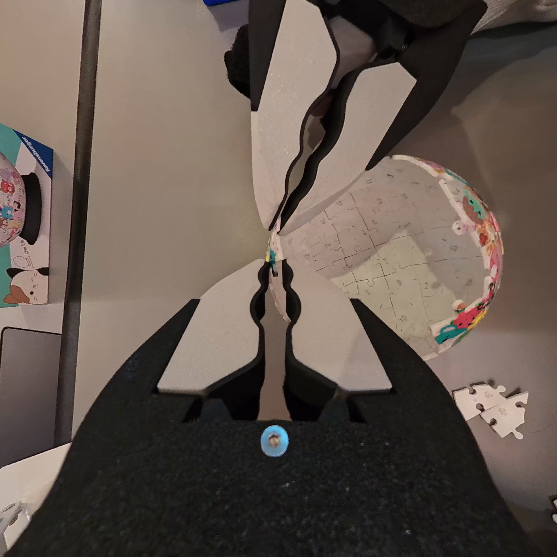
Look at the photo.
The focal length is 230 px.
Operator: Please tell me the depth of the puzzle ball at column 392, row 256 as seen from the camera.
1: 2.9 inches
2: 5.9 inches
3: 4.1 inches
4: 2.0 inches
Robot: 2
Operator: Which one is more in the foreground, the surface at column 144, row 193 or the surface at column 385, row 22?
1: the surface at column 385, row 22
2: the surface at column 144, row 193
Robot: 1
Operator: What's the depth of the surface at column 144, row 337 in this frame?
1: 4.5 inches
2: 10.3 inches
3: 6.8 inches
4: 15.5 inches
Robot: 2
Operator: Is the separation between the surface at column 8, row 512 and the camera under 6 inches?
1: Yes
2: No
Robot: 2
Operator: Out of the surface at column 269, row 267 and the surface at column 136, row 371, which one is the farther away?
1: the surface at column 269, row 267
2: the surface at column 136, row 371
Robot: 1
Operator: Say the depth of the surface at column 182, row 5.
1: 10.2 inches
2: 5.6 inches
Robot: 1
